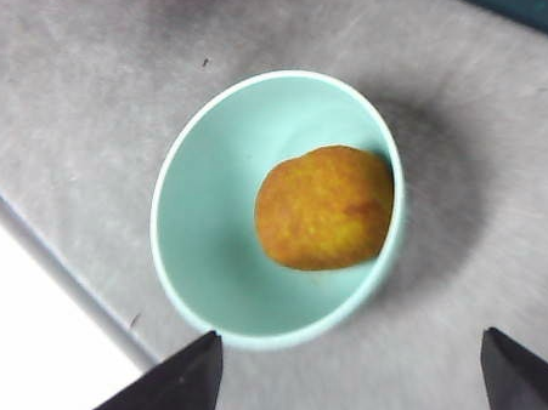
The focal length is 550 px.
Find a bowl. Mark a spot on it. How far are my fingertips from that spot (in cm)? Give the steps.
Where the fingertips would meet: at (354, 348), depth ≈ 12.3 cm
Bowl: at (207, 218), depth ≈ 26.9 cm
Ahead = object depth - fingertip depth = 26.9 - 12.3 = 14.6 cm
Right of the fingertips ≈ -7.1 cm
Down from the fingertips ≈ -2.9 cm
Total distance = sqrt(ahead^2 + right^2 + down^2) = sqrt(14.6^2 + (-7.1)^2 + (-2.9)^2) = 16.5 cm
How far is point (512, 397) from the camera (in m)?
0.102
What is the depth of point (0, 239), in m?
0.366
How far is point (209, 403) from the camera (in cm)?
11.3
